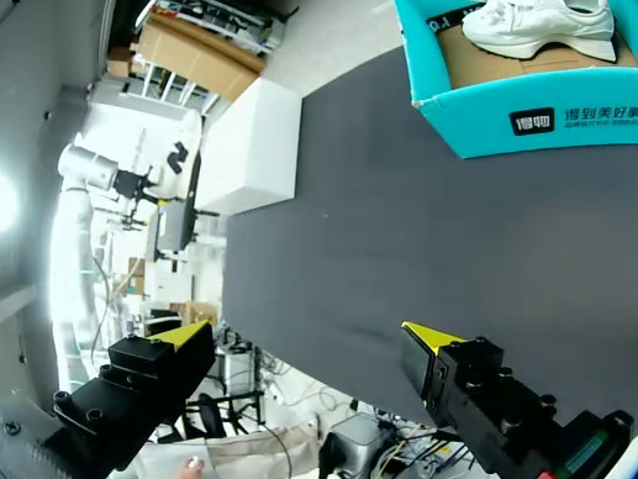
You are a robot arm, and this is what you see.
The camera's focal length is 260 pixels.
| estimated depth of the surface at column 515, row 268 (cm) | 27 |
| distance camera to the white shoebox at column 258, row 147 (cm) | 56 |
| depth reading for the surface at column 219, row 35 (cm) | 244 |
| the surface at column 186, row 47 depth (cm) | 225 |
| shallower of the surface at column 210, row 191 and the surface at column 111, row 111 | surface at column 210, row 191 |
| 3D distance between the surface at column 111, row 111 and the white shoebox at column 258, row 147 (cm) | 497 |
